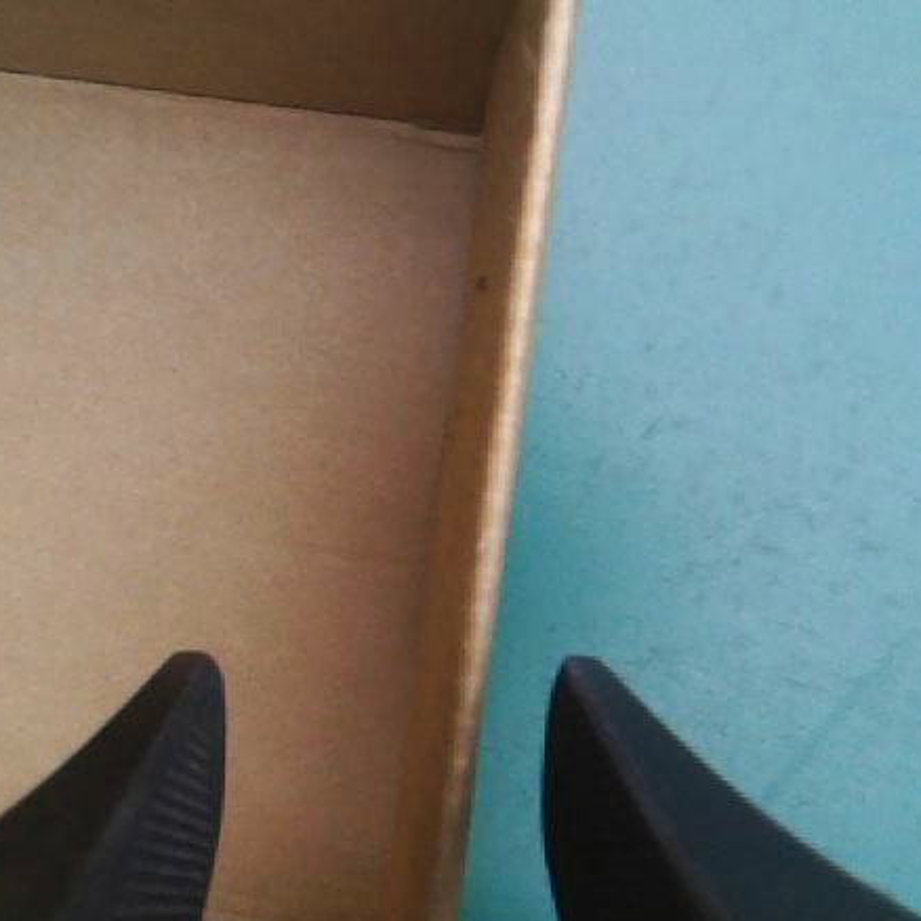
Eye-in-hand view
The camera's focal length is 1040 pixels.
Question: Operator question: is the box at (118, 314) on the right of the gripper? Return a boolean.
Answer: False

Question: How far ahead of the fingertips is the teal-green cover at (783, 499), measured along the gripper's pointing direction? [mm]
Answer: 94 millimetres.

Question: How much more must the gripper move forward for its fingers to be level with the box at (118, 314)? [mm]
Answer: 116 millimetres.

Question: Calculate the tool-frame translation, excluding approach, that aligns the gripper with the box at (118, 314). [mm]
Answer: 56 millimetres to the left and 23 millimetres up.

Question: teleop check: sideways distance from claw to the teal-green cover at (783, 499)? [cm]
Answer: 8.2 centimetres to the right.

